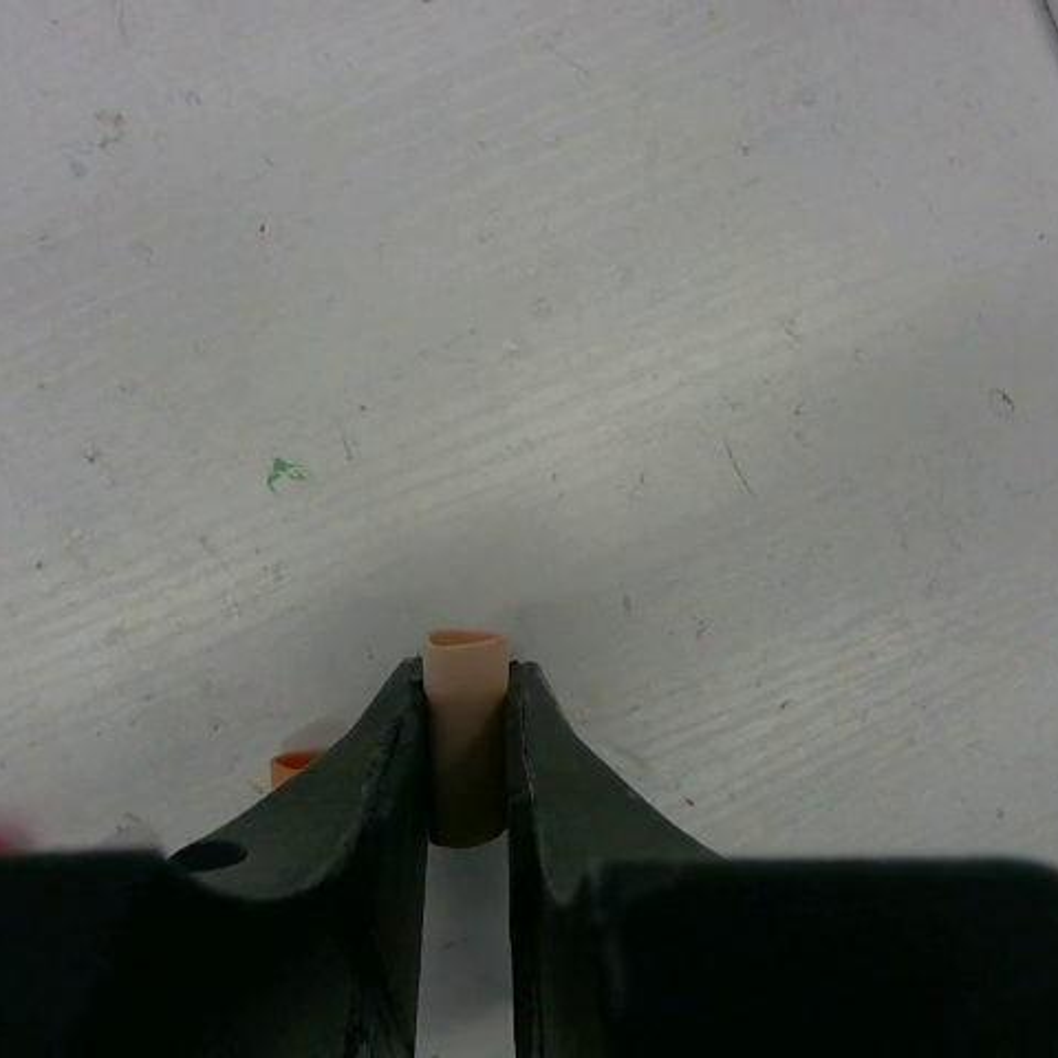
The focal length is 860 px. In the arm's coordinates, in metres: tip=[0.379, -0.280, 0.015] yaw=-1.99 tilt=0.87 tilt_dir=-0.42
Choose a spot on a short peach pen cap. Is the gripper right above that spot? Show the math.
Short peach pen cap: at (468, 717)
Going straight down, the gripper lands at: (486, 677)
Offset right in the image ≈ -0.002 m
Offset up in the image ≈ -0.003 m
Image right, in the arm's axes = (cos(yaw), sin(yaw)) = (cos(-1.99), sin(-1.99)) = (-0.407, -0.913)
Image up, in the arm's axes = (-sin(yaw), cos(yaw)) = (0.913, -0.407)
Move = offset right · image right + offset up · image up = -0.002 · (-0.407, -0.913) + (-0.003) · (0.913, -0.407) = (-0.002, 0.003) m
Goal = tip + move = (0.379, -0.280) + (-0.002, 0.003) = (0.377, -0.277) m
Length of the move = √((-0.002)² + 0.003²) = 0.004 m
Lined up (within 0.02 m)? 0.004 < 0.02, so yes
